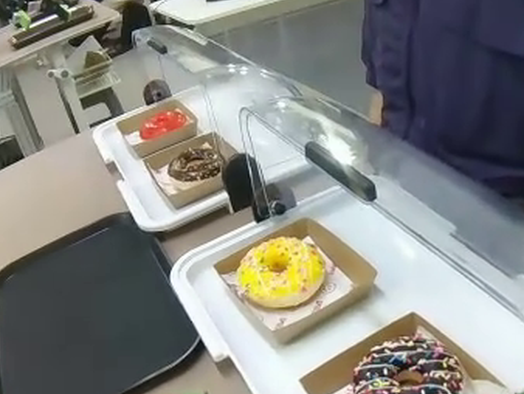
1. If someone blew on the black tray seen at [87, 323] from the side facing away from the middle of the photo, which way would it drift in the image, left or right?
right
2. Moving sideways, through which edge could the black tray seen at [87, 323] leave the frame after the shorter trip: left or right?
left
